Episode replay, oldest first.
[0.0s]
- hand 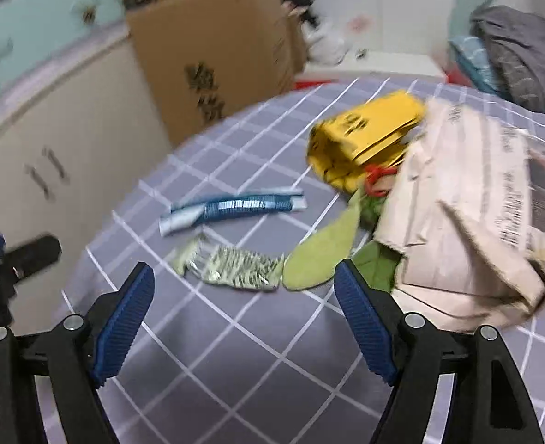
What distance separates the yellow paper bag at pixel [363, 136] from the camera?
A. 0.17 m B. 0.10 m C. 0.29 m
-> A. 0.17 m
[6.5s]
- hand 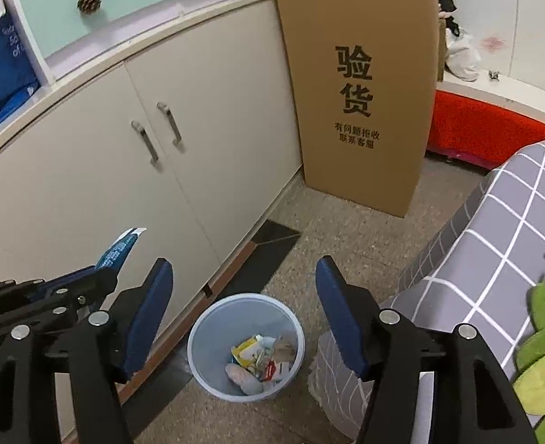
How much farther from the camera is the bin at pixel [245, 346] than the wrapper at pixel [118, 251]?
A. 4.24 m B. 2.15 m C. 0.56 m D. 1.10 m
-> C. 0.56 m
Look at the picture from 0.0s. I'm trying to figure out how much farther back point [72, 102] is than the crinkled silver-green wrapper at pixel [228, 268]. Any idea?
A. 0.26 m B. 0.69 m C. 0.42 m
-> C. 0.42 m
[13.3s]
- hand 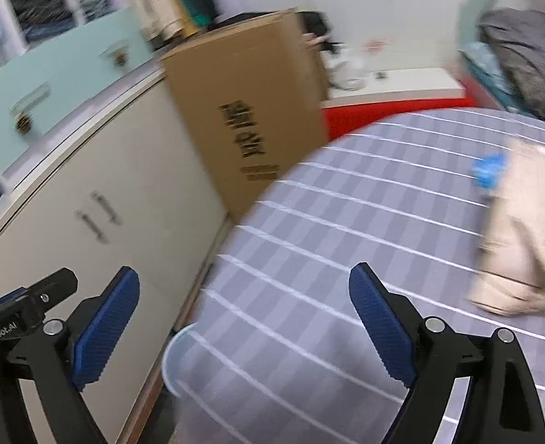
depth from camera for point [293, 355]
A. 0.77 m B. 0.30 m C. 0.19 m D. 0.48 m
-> C. 0.19 m
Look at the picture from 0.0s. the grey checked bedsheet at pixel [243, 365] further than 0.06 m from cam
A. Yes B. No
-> A. Yes
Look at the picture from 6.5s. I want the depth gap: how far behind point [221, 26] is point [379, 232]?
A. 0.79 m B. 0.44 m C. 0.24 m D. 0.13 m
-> B. 0.44 m
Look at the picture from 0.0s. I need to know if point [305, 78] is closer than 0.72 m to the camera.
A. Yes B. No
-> B. No
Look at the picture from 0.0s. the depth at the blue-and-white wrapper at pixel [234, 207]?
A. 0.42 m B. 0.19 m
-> B. 0.19 m
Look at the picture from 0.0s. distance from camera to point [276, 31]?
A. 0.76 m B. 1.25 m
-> A. 0.76 m
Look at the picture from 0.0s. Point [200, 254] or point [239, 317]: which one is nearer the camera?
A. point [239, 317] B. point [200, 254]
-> A. point [239, 317]
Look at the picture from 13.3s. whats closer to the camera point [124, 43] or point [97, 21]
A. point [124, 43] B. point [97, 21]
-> B. point [97, 21]
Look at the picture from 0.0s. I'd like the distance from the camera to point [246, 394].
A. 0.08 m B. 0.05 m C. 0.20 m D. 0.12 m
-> D. 0.12 m
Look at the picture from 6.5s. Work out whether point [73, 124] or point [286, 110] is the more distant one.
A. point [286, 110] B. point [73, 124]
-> A. point [286, 110]
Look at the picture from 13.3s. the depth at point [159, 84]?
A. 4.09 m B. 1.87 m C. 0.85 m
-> C. 0.85 m
